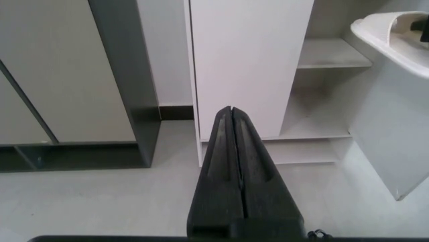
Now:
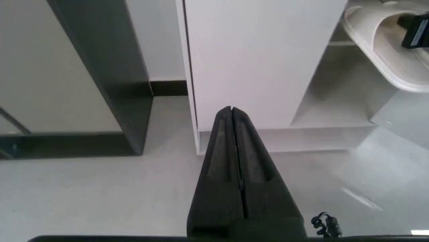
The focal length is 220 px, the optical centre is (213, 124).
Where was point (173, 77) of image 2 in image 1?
[180, 103]
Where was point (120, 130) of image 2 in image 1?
[134, 139]
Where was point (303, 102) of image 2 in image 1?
[290, 119]
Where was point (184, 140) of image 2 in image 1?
[187, 156]
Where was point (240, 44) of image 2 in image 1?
[232, 63]
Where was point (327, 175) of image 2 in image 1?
[317, 184]
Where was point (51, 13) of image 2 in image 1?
[99, 41]
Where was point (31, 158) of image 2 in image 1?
[51, 171]
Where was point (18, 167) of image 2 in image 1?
[39, 178]
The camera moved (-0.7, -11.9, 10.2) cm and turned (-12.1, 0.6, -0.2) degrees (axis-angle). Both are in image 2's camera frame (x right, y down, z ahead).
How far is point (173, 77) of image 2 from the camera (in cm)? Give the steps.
Match in image 1: (180, 103)
Lens distortion: small
Without the rotation = (180, 103) rotated by (12.1, -0.6, 0.2) degrees = (176, 54)
Parallax in y = 54 - 77 = -23 px
Pixels from centre = 54 - 124 = -70 px
Depth = (focal length * move down - pixels from centre * move ahead) / parallax = (220 * (-11.9) - (-70) * 10.2) / (-23) = (-2618 - (-714)) / (-23) = -1904 / (-23) = 82.8 cm
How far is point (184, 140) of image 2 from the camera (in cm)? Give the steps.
Match in image 1: (187, 156)
Lens distortion: small
Without the rotation = (187, 156) rotated by (12.1, -0.6, 0.2) degrees = (185, 109)
Parallax in y = 109 - 140 = -31 px
Pixels from centre = 109 - 124 = -15 px
Depth = (focal length * move down - pixels from centre * move ahead) / parallax = (220 * (-11.9) - (-15) * 10.2) / (-31) = (-2618 - (-153)) / (-31) = -2465 / (-31) = 79.5 cm
